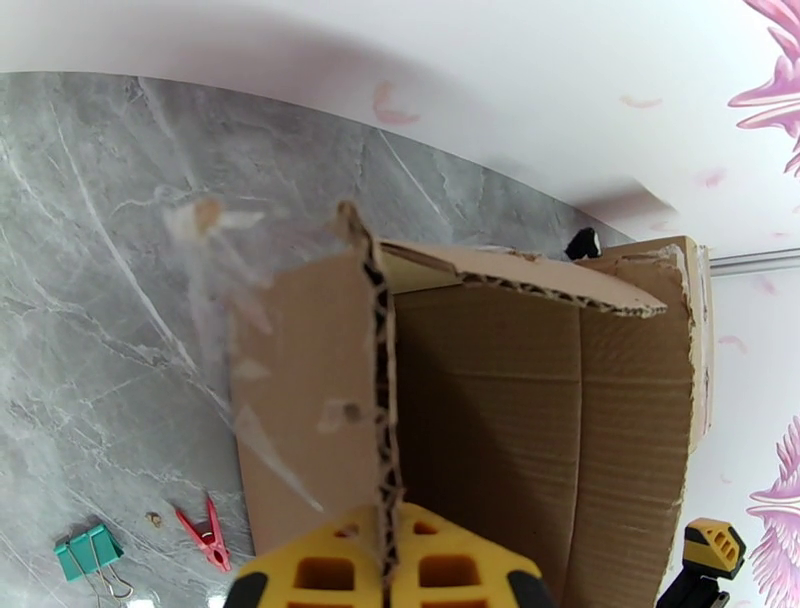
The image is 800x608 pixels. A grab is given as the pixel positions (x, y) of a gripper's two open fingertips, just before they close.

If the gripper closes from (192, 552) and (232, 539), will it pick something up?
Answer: Yes

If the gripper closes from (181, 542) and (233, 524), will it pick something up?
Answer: Yes

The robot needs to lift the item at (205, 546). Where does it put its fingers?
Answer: [[182, 548], [238, 530]]

